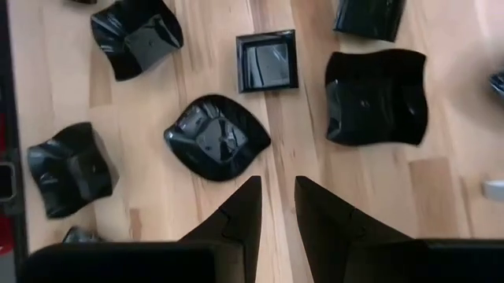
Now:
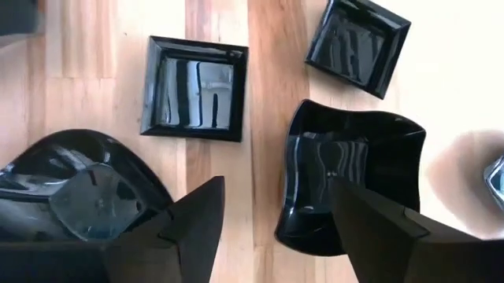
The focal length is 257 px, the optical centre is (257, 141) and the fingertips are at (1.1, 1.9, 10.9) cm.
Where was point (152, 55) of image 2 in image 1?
[238, 48]
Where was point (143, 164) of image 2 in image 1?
[244, 109]
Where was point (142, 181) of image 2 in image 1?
[244, 121]
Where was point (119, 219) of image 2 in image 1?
[234, 147]
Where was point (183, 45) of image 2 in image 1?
[255, 38]
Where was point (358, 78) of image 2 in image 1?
[373, 31]
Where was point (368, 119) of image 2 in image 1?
[380, 56]
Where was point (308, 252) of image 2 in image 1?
[351, 144]
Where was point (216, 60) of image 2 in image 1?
[276, 43]
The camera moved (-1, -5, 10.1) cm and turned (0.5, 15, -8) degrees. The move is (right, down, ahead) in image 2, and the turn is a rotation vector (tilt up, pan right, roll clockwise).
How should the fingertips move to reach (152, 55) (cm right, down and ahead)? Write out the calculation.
Same point in image 1: (238, 48)
Lens distortion: small
Corrected for the turn = (238, 48) rotated by (-0.5, -15, 8) degrees = (182, 39)
Disparity in x = 182 - 152 = 30 px
Pixels from centre = 182 - 257 = -75 px
Depth = (focal length * move right - pixels from centre * move ahead) / disparity = (257 * (-1) - (-75) * 10.1) / 30 = (-257 - (-757.5)) / 30 = 500.5 / 30 = 16.7 cm
Right of the camera = (x - centre x) * depth / focal length = (152 - 257) * 16.7 / 257 = -6.8 cm
Down from the camera = (y - centre y) * depth / focal length = (55 - 141) * 16.7 / 257 = -5.6 cm
From the fingertips = (right, down, depth) - fingertips = (-6.8, -5.6, 16.7) - (1.1, 1.9, 10.9) = (-7.9, -7.5, 5.8) cm
Is that point where the fingertips would close? no
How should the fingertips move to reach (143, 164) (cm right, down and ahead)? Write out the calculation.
Same point in image 1: (244, 109)
Lens distortion: small
Corrected for the turn = (244, 109) rotated by (-0.5, -15, 8) degrees = (179, 103)
Disparity in y = 103 - 164 = -61 px
Pixels from centre = 103 - 141 = -38 px
Depth = (focal length * move down - pixels from centre * move ahead) / disparity = (257 * (-5) - (-38) * 10.1) / (-61) = (-1285 - (-383.8)) / (-61) = -901.2 / (-61) = 14.8 cm
Right of the camera = (x - centre x) * depth / focal length = (143 - 257) * 14.8 / 257 = -6.6 cm
Down from the camera = (y - centre y) * depth / focal length = (164 - 141) * 14.8 / 257 = 1.3 cm
From the fingertips = (right, down, depth) - fingertips = (-6.6, 1.3, 14.8) - (1.1, 1.9, 10.9) = (-7.7, -0.6, 3.9) cm
Is that point where the fingertips would close? no
